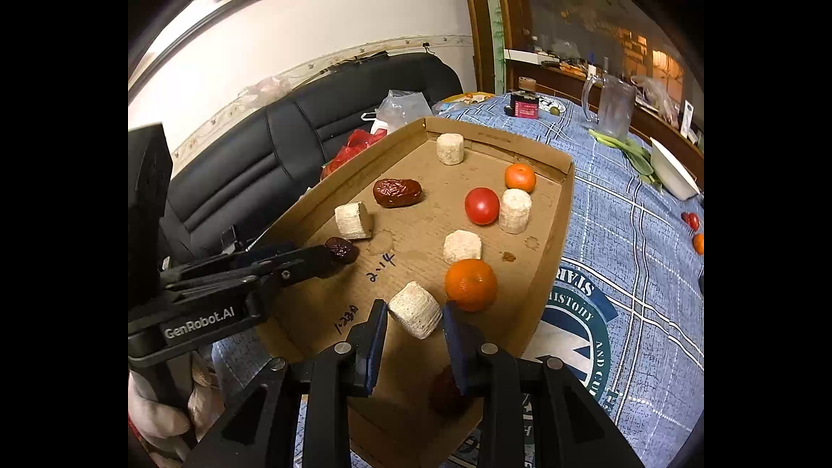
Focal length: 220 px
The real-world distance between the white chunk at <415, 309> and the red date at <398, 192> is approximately 117 mm.
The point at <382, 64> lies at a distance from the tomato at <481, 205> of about 1126 mm.
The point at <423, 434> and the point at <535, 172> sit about 276 mm from each other.
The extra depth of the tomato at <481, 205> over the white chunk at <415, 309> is 55 mm.
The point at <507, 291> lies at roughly 146 mm from the camera.
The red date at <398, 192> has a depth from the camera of 194 mm.
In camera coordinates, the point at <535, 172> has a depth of 224 mm.
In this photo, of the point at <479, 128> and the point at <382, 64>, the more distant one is the point at <382, 64>.
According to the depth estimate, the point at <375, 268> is 171 mm from the camera.
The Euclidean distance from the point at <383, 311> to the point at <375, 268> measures 67 mm.
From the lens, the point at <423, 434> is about 95 mm away.
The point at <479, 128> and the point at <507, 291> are 198 mm apart.
